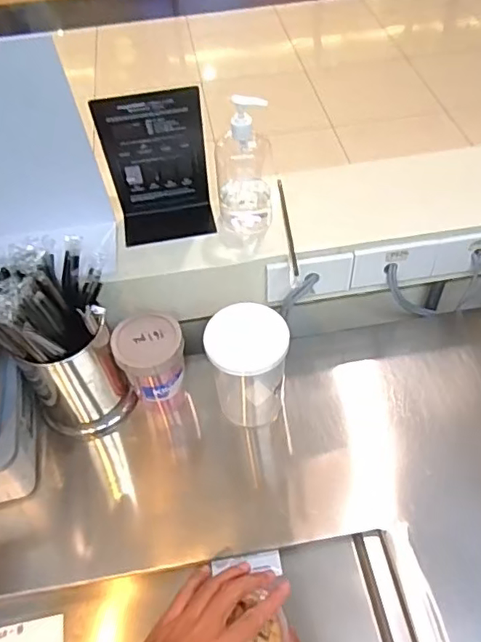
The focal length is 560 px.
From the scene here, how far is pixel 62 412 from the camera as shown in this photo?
0.782 m

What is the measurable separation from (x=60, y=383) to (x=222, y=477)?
1.044ft

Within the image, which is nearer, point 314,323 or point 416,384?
point 416,384

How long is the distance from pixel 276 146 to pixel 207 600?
223.8cm

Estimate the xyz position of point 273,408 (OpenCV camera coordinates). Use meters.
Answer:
(0.046, 0.121, 0.772)

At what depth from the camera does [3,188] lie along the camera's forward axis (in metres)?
0.828

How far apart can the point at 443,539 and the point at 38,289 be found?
1.793ft

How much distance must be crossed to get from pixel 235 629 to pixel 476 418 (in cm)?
43.3

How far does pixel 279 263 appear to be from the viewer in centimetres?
74.4

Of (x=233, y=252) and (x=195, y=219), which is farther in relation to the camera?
(x=195, y=219)

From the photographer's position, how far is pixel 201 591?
0.534 metres

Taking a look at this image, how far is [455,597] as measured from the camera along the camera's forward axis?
0.613 m

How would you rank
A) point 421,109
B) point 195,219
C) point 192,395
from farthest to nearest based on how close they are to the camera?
point 421,109
point 195,219
point 192,395

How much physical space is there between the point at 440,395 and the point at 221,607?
420 mm

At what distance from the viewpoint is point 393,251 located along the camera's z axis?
0.761 m

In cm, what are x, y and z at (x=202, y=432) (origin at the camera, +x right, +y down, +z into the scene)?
(-5.8, 17.0, 85.6)

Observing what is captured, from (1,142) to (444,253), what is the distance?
643 millimetres

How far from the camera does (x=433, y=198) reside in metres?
0.810

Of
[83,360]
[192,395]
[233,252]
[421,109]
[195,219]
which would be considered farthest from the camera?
[421,109]

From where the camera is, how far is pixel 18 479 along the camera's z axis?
0.685 meters

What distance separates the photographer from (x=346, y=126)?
8.740 feet

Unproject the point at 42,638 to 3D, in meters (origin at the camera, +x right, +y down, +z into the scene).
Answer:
(-0.219, 0.350, 0.624)

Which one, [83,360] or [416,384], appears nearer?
[83,360]
